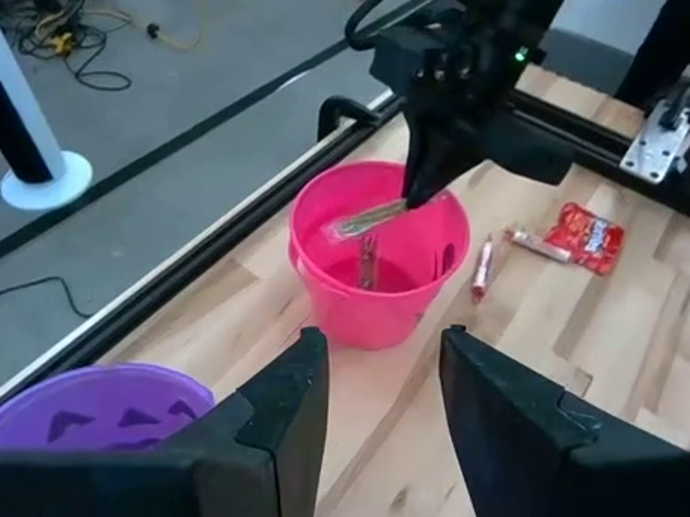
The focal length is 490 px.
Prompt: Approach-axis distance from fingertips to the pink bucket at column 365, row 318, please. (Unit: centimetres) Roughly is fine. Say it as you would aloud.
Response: twenty-six centimetres

